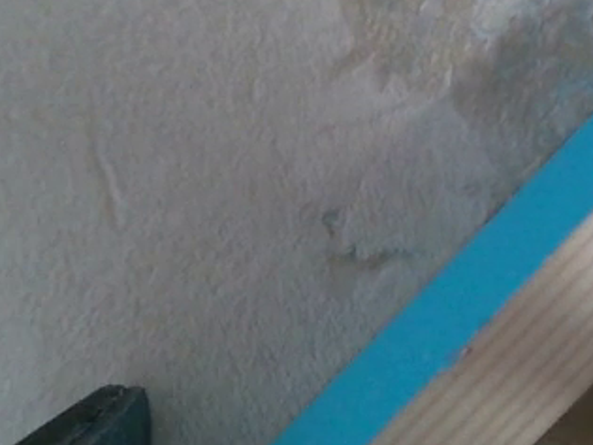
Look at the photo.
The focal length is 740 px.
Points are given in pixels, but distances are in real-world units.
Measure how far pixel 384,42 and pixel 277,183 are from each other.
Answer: about 0.9in
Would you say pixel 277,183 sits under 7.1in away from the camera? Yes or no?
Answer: yes
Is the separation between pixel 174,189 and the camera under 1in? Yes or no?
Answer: no
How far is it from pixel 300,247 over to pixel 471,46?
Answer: about 1.3in
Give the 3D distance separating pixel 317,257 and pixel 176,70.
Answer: about 1.2in
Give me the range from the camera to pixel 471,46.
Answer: about 3.5in
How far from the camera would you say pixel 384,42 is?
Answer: about 3.5in
